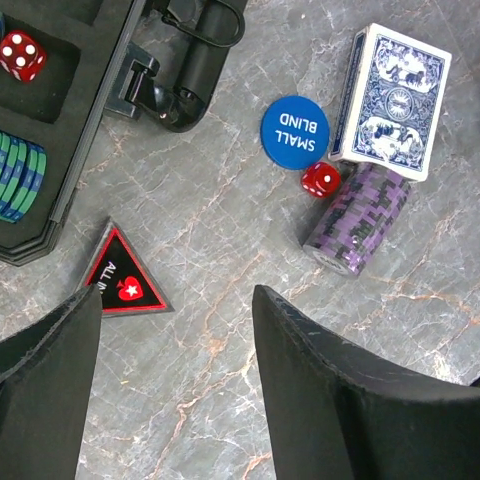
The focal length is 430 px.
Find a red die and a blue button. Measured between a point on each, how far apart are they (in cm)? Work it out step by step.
Red die: at (23, 55), depth ≈ 20.8 cm
Blue button: at (294, 129), depth ≈ 28.5 cm
Offset across the image ≈ 15.2 cm
Depth offset = 28.5 − 20.8 = 7.7 cm
Total distance = √(offset across the image² + depth offset²) = √(15.2² + 7.7²) = 17.0 cm
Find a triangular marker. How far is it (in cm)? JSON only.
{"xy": [117, 272], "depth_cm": 26.2}
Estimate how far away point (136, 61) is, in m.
0.217
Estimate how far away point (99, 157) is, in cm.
26.4
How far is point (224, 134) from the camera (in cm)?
28.0
